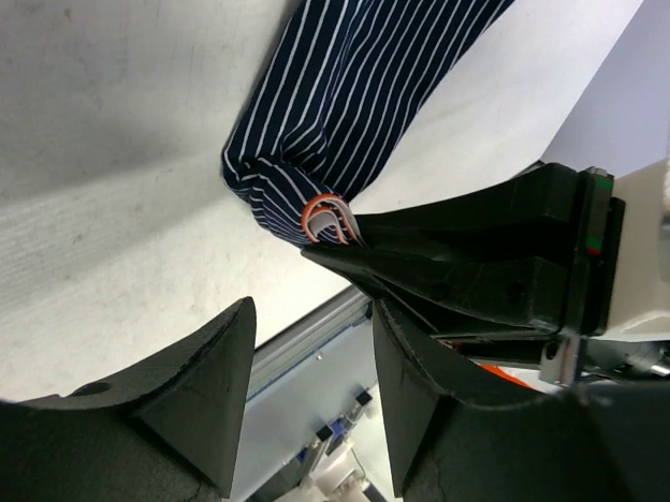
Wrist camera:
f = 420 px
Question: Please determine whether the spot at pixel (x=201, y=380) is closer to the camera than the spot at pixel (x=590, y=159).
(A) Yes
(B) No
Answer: A

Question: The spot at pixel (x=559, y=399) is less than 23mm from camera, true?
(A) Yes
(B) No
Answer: B

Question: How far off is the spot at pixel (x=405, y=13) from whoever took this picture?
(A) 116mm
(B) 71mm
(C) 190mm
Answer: C

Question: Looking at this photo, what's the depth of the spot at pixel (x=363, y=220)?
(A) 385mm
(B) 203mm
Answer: B

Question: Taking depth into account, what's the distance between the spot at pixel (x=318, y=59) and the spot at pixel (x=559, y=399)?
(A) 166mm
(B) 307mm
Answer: A

